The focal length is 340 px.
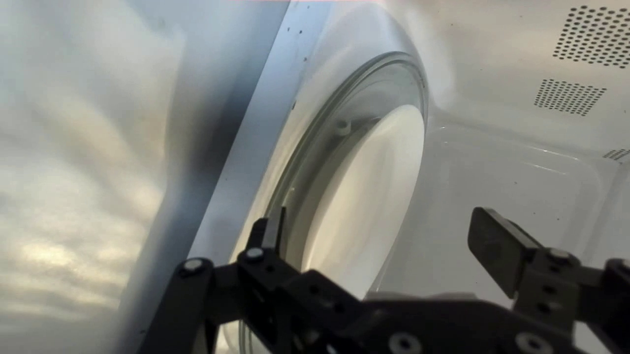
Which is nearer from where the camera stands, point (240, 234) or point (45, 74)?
point (45, 74)

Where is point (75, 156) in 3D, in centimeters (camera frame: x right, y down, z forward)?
(-9.4, -0.8, 13.5)

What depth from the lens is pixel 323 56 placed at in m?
0.177

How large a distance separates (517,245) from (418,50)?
0.178m

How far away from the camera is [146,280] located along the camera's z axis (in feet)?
0.613

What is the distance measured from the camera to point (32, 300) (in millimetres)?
140

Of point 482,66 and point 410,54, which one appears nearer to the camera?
point 410,54

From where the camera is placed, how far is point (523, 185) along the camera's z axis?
13.84 inches

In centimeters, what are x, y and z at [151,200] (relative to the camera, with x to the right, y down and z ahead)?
(-8.0, 1.2, 17.1)

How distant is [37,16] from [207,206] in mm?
109

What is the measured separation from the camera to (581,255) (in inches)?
12.62

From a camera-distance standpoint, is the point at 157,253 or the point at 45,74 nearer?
the point at 45,74

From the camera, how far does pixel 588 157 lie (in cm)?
31.6

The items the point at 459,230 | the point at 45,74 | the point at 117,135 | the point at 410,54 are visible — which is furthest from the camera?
the point at 459,230

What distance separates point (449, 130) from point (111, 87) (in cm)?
33.7

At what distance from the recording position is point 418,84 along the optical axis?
0.924 feet

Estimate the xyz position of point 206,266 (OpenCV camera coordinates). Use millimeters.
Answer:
(-33, 29, 108)

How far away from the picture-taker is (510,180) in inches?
14.08

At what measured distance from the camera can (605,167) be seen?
1.025 feet

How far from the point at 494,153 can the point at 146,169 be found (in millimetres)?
341

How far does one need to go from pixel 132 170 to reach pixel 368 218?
198 mm

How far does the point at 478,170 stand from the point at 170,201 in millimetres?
325

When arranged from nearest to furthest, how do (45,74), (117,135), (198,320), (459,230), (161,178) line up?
1. (198,320)
2. (45,74)
3. (117,135)
4. (161,178)
5. (459,230)
